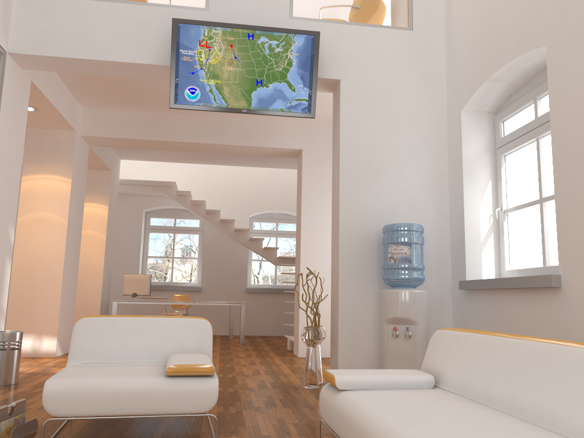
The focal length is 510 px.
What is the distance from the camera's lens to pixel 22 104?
5071 millimetres

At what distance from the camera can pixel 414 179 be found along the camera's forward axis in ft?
16.5

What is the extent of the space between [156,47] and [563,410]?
449 centimetres

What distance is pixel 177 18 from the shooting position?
4.66 metres

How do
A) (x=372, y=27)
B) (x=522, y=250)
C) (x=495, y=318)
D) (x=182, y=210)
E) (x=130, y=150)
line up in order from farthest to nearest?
1. (x=182, y=210)
2. (x=130, y=150)
3. (x=372, y=27)
4. (x=522, y=250)
5. (x=495, y=318)

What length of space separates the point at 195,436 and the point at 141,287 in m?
6.28

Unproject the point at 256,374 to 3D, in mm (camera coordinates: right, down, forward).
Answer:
(-372, 1649, 5365)

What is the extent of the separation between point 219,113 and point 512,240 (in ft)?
14.2

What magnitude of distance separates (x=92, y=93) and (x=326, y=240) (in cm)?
374

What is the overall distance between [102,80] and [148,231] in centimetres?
546

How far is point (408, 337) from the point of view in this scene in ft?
14.2

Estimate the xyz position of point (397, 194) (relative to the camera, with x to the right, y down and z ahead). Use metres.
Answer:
(1.04, -0.24, 4.98)

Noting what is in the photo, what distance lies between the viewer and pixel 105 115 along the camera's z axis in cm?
716

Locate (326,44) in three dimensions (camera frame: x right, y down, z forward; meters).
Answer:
(0.35, -1.76, 5.12)

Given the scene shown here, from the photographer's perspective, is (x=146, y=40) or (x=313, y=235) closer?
(x=146, y=40)

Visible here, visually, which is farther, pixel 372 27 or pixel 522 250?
pixel 372 27

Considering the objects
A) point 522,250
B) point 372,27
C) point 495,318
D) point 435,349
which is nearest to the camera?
point 435,349

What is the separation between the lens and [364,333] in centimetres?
473

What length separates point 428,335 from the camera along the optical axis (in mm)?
4812

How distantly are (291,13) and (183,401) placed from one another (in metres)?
3.93

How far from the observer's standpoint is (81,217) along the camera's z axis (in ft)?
24.0

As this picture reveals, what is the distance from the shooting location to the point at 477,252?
4677 mm

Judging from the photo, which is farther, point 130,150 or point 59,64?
point 130,150
